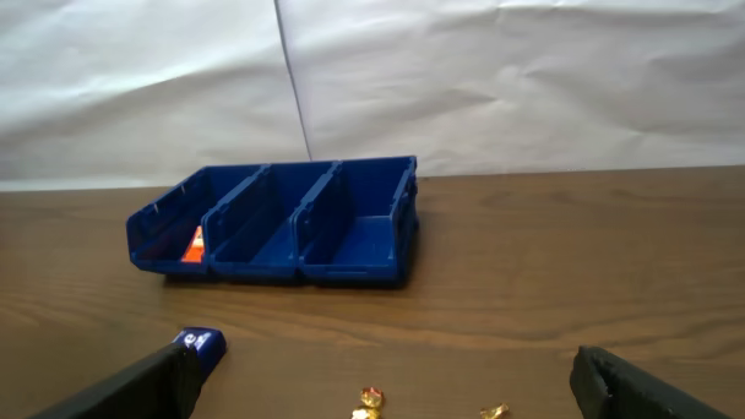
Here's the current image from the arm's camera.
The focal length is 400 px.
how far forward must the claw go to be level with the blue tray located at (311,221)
0.281 metres
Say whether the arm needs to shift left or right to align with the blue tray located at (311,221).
Left
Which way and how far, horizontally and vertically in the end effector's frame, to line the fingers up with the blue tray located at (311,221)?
Left 0.084 metres and down 0.114 metres
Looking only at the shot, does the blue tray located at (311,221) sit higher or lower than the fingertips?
Higher
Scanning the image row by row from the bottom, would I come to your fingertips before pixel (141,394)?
No
